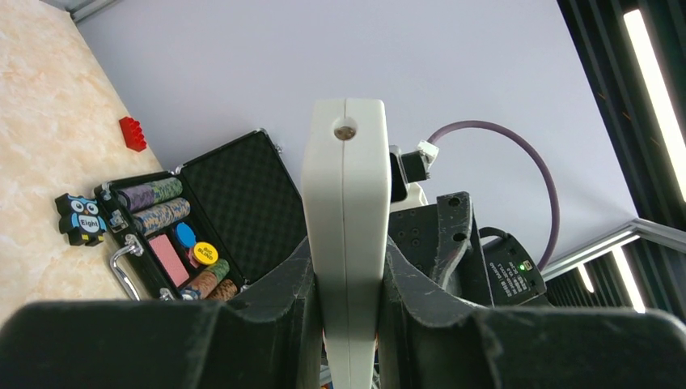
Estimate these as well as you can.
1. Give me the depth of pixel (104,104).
approximately 66.2 cm
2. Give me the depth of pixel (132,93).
approximately 78.9 cm
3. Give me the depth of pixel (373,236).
approximately 8.5 cm
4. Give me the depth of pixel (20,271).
approximately 38.1 cm
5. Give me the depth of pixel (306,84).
approximately 78.9 cm
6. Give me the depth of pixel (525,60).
approximately 78.3 cm
